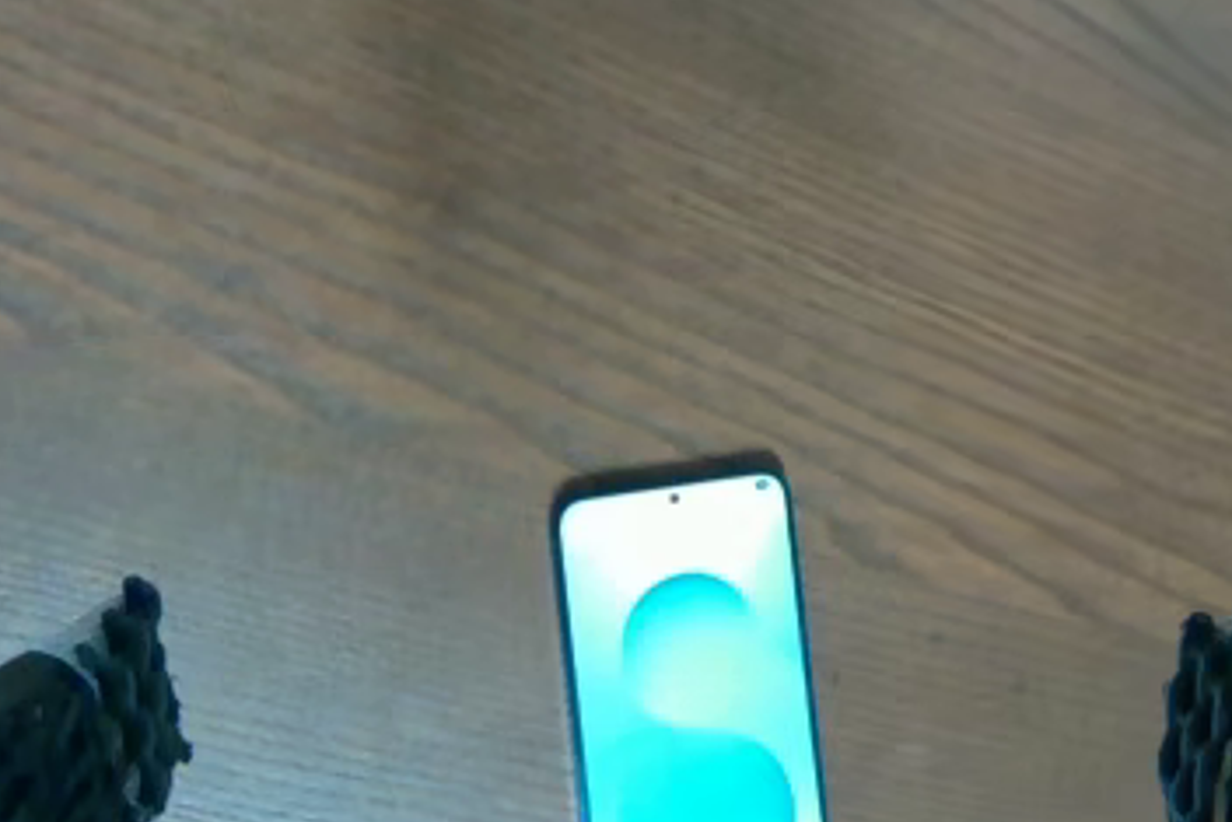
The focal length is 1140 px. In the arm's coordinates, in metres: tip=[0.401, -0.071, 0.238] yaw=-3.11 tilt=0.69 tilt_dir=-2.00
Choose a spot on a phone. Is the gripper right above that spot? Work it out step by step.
Phone: pixel (677, 533)
Going straight down, the gripper lands at: (377, 532)
Offset right in the picture ≈ 0.086 m
Offset up in the picture ≈ 0.000 m
Picture right, in the arm's axes = (cos(yaw), sin(yaw)) = (cos(-3.11), sin(-3.11)) = (-1.000, -0.032)
Picture up, in the arm's axes = (-sin(yaw), cos(yaw)) = (0.032, -1.000)
Move = offset right · picture right + offset up · picture up = 0.086 · (-1.000, -0.032) + 0.000 · (0.032, -1.000) = (-0.086, -0.003) m
New position = tip + move = (0.401, -0.071) + (-0.086, -0.003) = (0.315, -0.074) m
Length of the move = √((-0.086)² + (-0.003)²) = 0.086 m
Lined up (within 0.02 m)? 0.086 ≥ 0.02, so no
